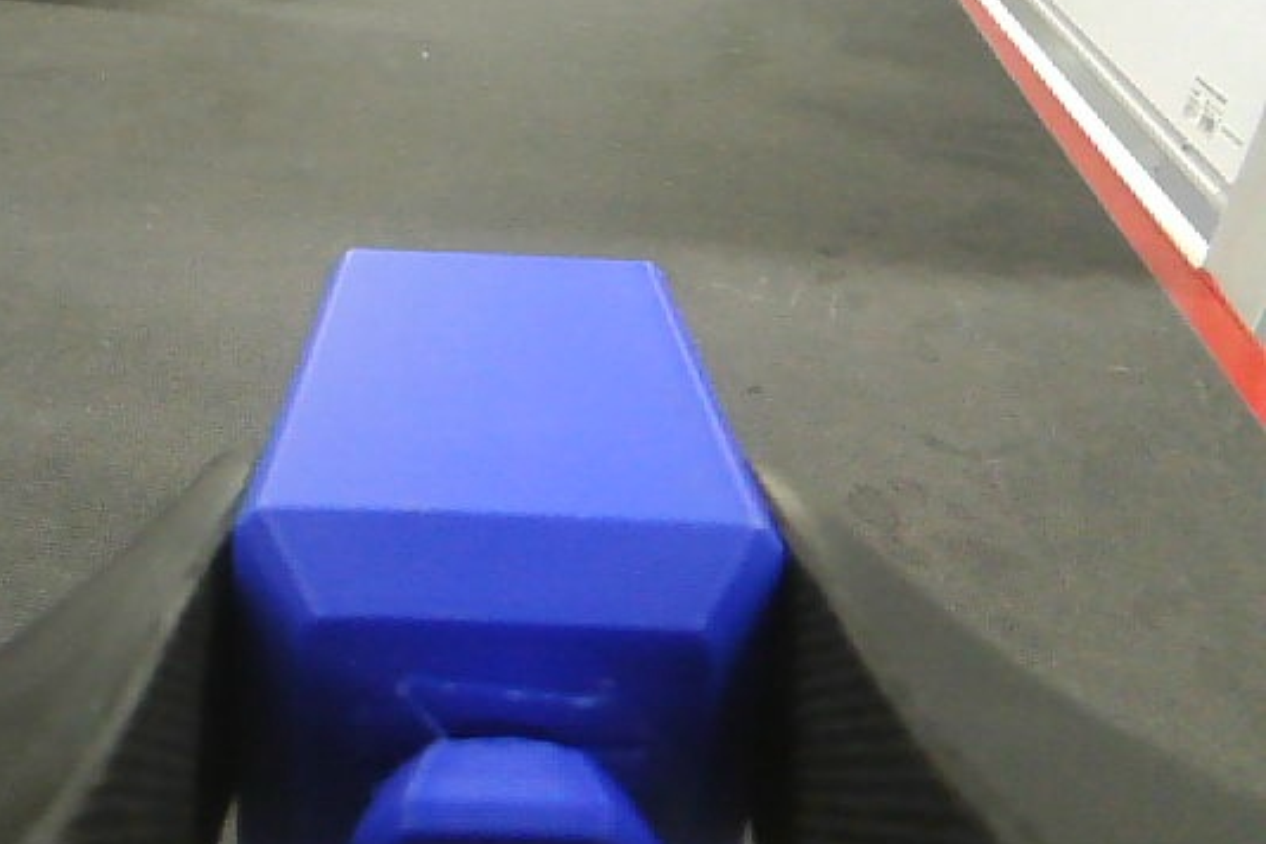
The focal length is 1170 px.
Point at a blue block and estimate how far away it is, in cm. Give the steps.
Location: (503, 536)
Edges: (235, 554), (781, 554)
Span in the image = 781 − 235 = 546 px
Physical span ≈ 4.5 cm
Distance = focal length × physical span / span in the image = 1170 × 4.5 / 546 = 9.6 cm
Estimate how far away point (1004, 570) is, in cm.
45.6
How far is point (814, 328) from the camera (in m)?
0.598
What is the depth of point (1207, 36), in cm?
73.2
